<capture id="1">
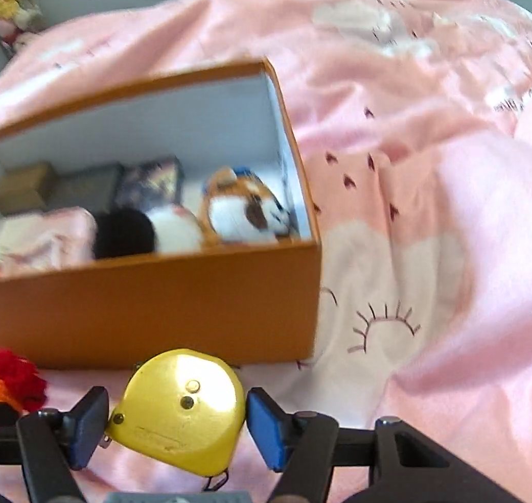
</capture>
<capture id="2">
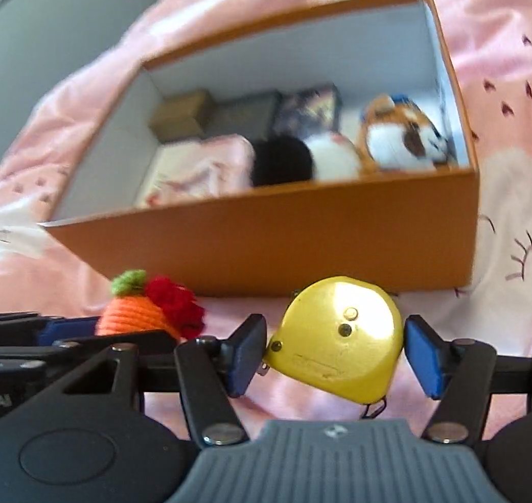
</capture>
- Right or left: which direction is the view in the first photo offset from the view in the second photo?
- right
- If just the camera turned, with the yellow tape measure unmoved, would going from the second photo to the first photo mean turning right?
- yes
